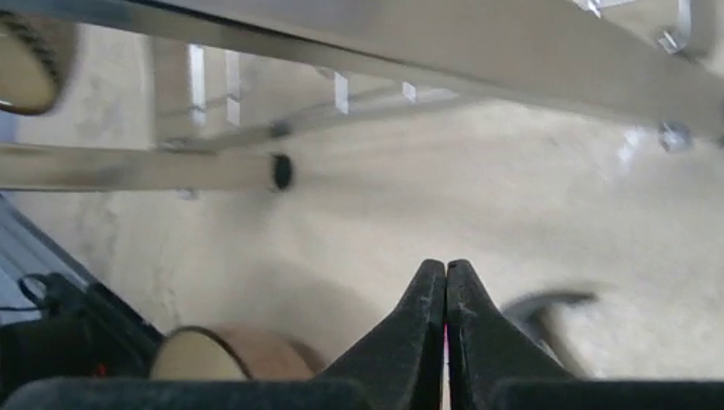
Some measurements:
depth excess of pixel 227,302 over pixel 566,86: 30.8 cm
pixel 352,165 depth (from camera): 35.2 cm
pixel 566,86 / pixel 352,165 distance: 22.1 cm
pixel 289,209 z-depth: 39.2 cm
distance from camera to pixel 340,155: 35.8 cm
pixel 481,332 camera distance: 9.6 cm
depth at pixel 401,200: 32.5 cm
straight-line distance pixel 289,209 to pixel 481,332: 30.4 cm
